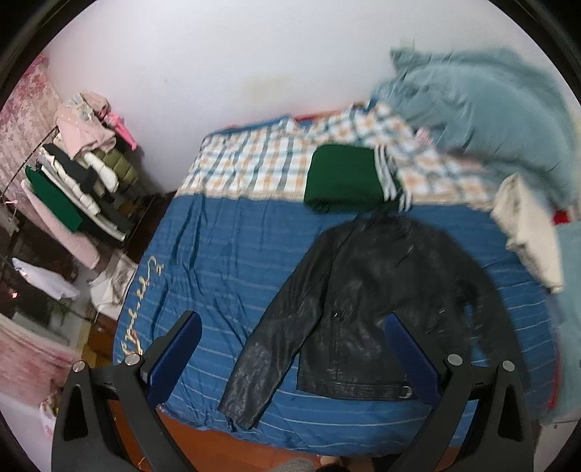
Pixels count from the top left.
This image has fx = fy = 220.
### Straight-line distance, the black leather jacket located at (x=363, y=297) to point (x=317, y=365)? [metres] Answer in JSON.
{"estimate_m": 0.195}

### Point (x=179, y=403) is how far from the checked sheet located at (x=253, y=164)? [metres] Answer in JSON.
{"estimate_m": 0.983}

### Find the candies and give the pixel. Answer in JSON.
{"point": null}

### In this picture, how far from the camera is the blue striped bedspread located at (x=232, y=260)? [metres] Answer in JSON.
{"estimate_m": 0.697}

